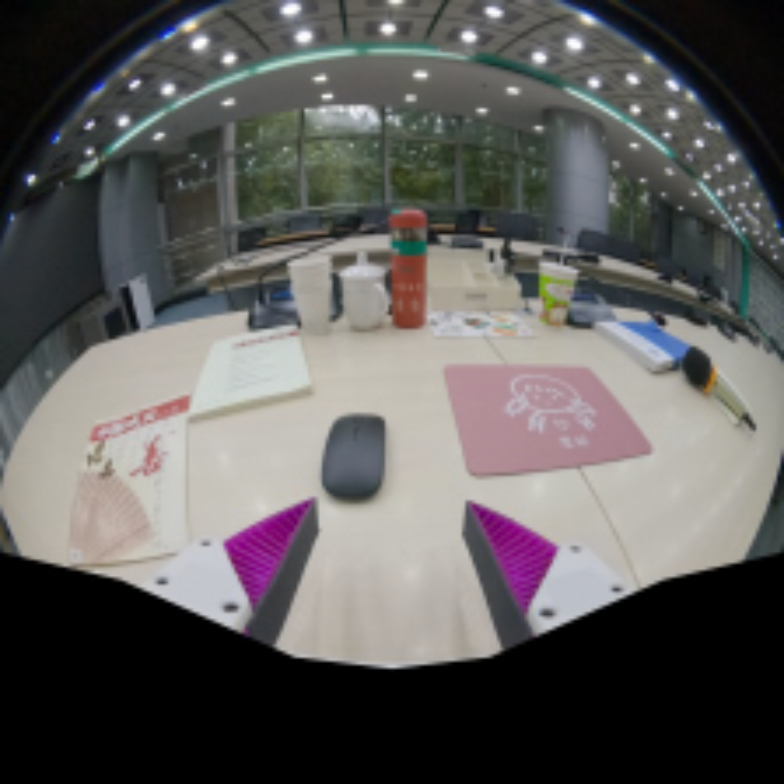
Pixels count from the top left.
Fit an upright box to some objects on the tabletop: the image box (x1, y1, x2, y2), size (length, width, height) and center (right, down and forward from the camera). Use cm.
1. black computer mouse: [322, 413, 385, 500], [9.2, 5.6, 2.2], [-3.5, 6.2, 28.9] cm

